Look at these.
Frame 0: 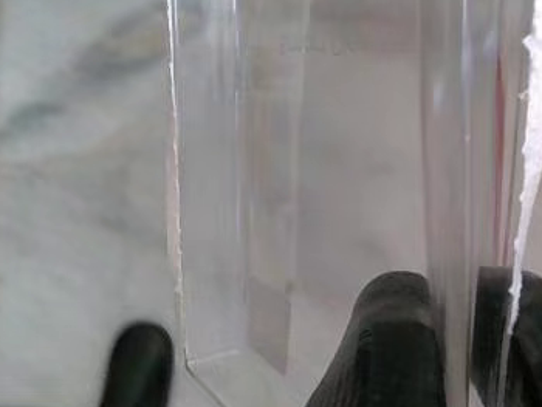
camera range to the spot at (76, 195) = 77.5 centimetres
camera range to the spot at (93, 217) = 76.2 centimetres
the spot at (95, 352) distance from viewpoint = 72.1 centimetres
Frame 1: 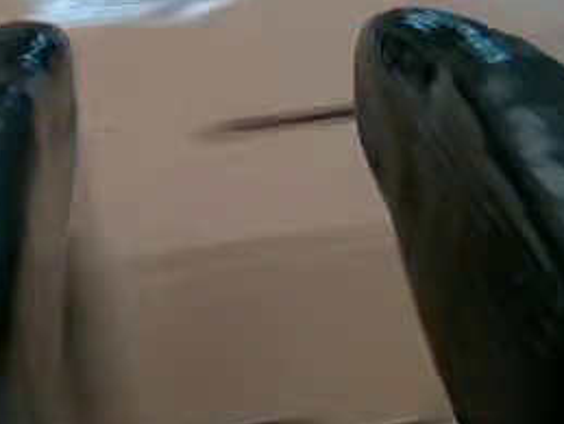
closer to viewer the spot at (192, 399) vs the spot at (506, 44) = the spot at (506, 44)
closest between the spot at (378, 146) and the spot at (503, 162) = the spot at (503, 162)
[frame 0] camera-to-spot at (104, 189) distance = 76.9 centimetres
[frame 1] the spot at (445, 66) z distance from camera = 8.0 centimetres
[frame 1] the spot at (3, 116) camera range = 6.7 centimetres
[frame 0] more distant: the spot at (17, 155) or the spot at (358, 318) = the spot at (17, 155)
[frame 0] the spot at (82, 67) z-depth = 83.0 centimetres
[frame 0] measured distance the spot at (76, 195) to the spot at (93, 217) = 3.5 centimetres
